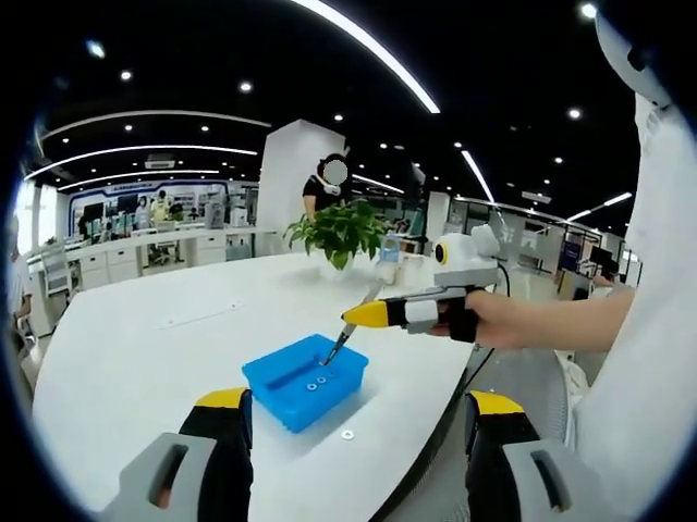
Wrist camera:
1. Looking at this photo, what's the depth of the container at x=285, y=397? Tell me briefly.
The camera is 307 mm from the container at x=285, y=397.
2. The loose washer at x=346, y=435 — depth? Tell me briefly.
It's roughly 259 mm from the lens.
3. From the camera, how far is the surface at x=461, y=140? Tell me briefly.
Roughly 2955 mm.
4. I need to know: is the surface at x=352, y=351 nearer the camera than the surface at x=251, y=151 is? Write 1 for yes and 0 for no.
1
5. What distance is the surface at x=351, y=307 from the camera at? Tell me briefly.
692 mm from the camera.
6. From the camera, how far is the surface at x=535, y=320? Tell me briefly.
It's roughly 199 mm from the lens.
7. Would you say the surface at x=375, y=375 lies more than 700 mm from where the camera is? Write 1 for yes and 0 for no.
0
